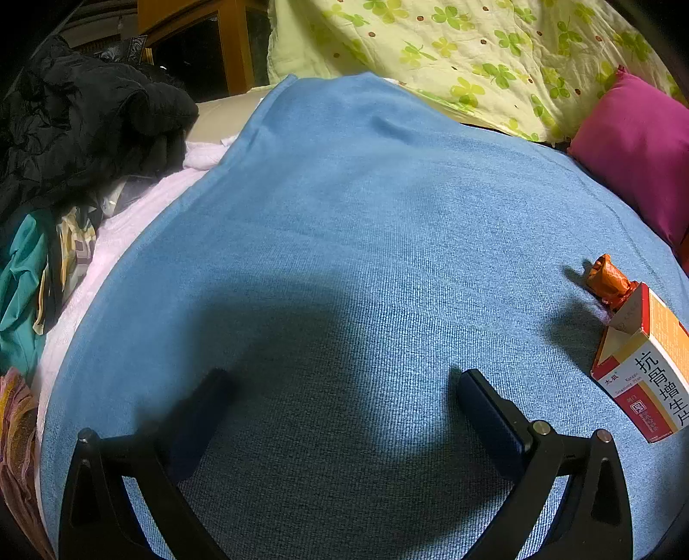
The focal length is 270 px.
(1) Does the photo show a pale pink sheet?
Solution: Yes
(2) Find the depth of the spot at column 439, row 465. I need it in inches. Leave out the unit.
Solution: 3.2
